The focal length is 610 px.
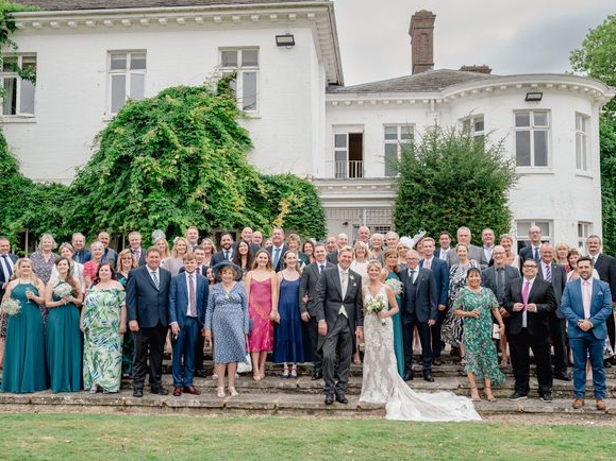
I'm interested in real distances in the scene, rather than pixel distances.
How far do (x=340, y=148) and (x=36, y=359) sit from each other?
14687 millimetres

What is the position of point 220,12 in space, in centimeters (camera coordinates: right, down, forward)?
(-244, -612, 1701)

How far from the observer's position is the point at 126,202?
50.4 feet

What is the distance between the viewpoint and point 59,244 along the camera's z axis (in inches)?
652

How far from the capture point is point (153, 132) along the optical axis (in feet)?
50.5

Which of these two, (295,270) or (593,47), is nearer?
(295,270)

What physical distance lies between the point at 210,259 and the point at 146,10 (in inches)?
390

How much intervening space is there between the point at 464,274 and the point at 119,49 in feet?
41.7

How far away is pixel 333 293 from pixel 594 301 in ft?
11.7

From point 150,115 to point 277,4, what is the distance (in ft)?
15.1

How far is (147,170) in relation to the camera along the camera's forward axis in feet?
49.6

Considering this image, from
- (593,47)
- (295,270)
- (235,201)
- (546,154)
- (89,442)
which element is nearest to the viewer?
(89,442)

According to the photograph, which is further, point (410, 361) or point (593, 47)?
point (593, 47)

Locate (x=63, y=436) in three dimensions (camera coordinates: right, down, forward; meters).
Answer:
(-2.76, 2.32, 6.92)

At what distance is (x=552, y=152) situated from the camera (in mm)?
19355

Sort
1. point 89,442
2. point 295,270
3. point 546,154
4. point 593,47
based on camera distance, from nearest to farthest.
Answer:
point 89,442
point 295,270
point 546,154
point 593,47

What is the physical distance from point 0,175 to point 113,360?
32.9 feet

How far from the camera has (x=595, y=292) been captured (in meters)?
8.34

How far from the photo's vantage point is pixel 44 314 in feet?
31.1

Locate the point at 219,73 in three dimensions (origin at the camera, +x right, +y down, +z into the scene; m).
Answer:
(-2.50, -4.45, 17.25)

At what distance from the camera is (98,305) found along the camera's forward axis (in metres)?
9.02

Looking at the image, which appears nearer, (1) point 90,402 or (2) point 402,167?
(1) point 90,402

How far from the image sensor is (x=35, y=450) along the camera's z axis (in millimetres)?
6324
